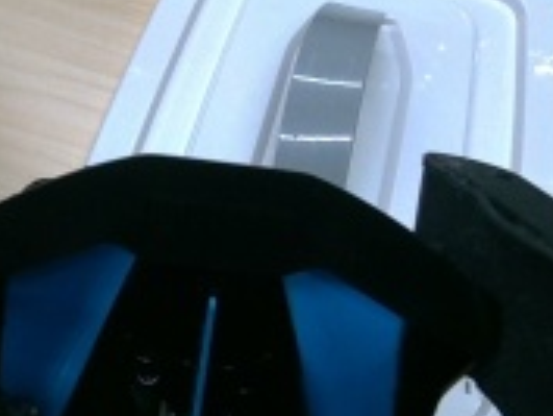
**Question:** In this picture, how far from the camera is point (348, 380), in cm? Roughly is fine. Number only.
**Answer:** 8

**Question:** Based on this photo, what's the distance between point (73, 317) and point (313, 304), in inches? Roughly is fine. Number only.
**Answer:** 1

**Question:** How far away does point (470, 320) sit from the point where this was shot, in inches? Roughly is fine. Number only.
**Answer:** 3

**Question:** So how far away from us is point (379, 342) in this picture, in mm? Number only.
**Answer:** 81

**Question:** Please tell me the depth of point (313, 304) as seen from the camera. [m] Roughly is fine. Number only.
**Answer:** 0.08

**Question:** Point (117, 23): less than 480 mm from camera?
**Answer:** yes

